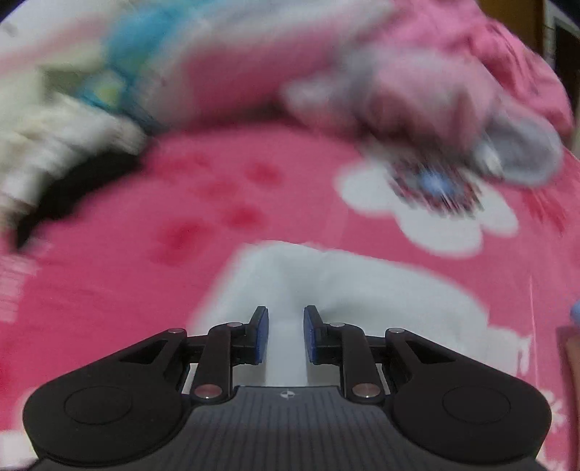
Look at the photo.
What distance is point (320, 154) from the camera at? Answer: The camera is 38.7 cm from point (320, 154).
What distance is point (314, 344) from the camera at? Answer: The camera is 8.8 cm from point (314, 344).
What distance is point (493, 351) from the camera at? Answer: The camera is 13.9 cm from point (493, 351).
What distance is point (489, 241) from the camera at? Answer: The camera is 22.8 cm from point (489, 241).
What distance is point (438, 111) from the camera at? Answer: The camera is 27.2 cm from point (438, 111).
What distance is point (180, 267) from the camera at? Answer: The camera is 24.9 cm from point (180, 267).
